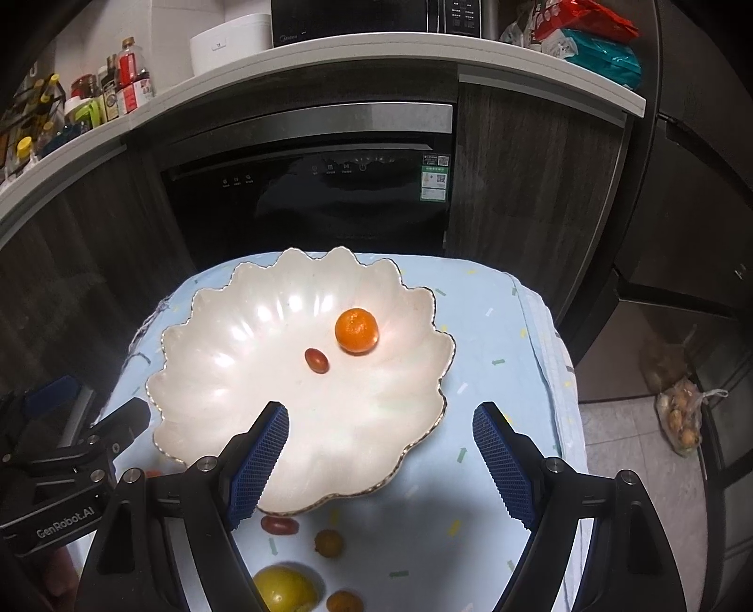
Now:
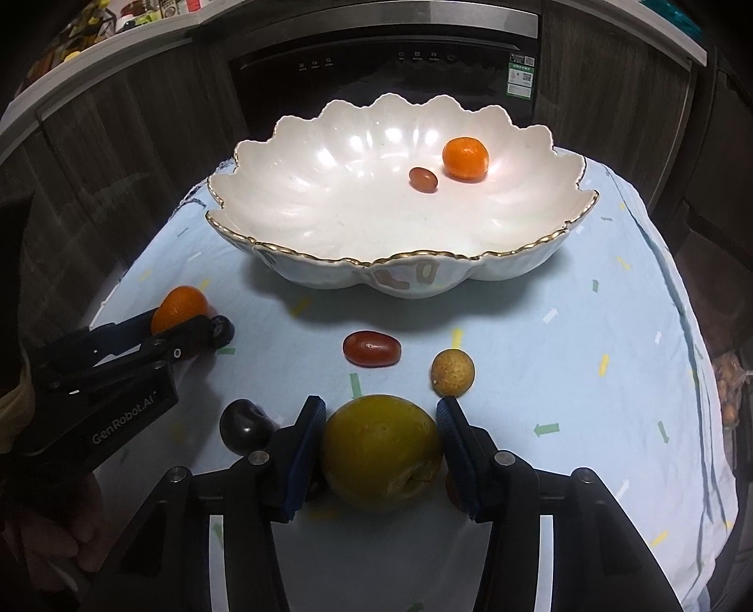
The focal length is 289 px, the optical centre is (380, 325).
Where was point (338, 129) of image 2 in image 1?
[247, 301]
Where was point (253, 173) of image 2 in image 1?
[179, 363]
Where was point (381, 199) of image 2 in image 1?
[283, 383]
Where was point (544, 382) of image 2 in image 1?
[399, 546]
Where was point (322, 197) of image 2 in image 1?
[237, 378]
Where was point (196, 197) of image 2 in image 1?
[141, 349]
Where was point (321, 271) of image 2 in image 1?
hidden
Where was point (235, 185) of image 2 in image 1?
[166, 384]
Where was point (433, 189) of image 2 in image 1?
[325, 370]
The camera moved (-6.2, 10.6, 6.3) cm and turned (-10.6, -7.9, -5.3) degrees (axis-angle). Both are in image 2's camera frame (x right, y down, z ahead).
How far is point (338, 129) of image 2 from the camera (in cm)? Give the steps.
Match in image 1: (247, 301)
Lens distortion: too large to triangulate
Estimated depth ≈ 25.6 cm
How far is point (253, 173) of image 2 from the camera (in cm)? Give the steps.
Match in image 1: (179, 363)
Lens distortion: too large to triangulate
Estimated depth ≈ 20.7 cm
